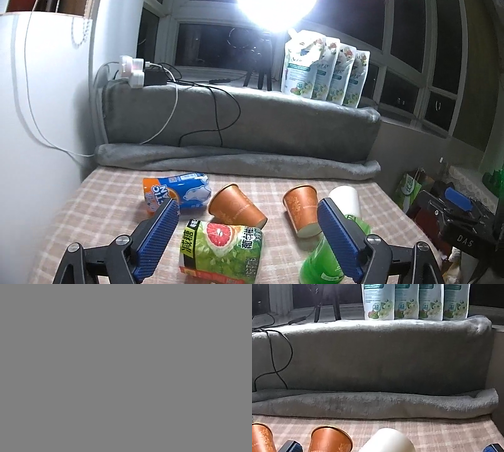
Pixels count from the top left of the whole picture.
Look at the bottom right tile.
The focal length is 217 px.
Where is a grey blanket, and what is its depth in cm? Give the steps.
Pixel: (344, 357)
Edges: (343, 418), (344, 320)
Span in the image = √((344 − 343)² + (418 − 320)²) = 98 px
True span ≈ 21.9 cm
Distance from the camera = focal length × true span ÷ span in the image = 217 × 21.9 ÷ 98 = 48.5 cm
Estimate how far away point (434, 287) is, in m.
0.517
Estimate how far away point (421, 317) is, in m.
0.559
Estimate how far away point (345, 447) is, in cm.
31.5
